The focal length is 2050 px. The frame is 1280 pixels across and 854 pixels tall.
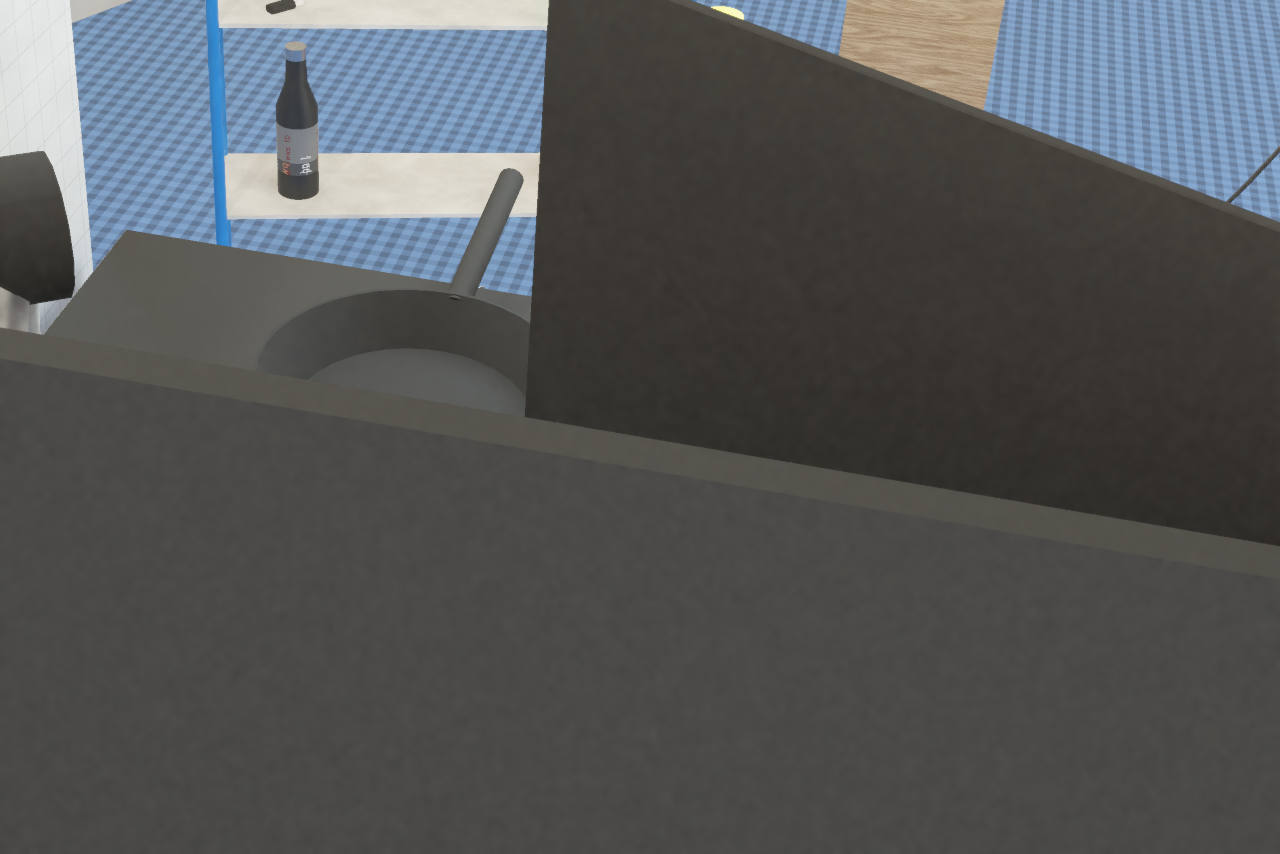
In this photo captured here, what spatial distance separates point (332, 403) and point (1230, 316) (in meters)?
0.408

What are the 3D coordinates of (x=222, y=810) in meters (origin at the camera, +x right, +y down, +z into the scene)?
(-0.185, 0.170, 0.907)

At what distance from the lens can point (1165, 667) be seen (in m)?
0.768

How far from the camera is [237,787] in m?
0.897

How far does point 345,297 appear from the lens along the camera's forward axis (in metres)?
1.641

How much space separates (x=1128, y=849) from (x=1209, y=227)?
0.276 m

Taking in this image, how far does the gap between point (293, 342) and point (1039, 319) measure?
779mm

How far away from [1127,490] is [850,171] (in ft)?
0.676

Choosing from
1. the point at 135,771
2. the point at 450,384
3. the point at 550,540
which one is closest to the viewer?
the point at 550,540

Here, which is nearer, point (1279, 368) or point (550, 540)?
point (550, 540)

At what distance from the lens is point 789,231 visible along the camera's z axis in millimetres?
1051

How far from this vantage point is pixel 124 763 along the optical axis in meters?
0.901

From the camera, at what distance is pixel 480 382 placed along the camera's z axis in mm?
1630

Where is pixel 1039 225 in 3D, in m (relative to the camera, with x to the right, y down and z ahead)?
(0.187, -0.094, 0.958)

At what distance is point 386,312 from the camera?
5.430 ft

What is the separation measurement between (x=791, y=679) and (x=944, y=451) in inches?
10.97

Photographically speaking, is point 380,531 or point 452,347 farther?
point 452,347

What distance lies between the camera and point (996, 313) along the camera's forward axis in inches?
39.14

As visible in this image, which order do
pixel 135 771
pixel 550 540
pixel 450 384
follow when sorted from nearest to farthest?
pixel 550 540 → pixel 135 771 → pixel 450 384

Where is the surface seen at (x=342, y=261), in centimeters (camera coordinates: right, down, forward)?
(-50.2, -27.9, 345.6)

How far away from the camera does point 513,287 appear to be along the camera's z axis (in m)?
3.431

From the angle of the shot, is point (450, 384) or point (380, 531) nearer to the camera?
point (380, 531)

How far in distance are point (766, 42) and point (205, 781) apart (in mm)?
441
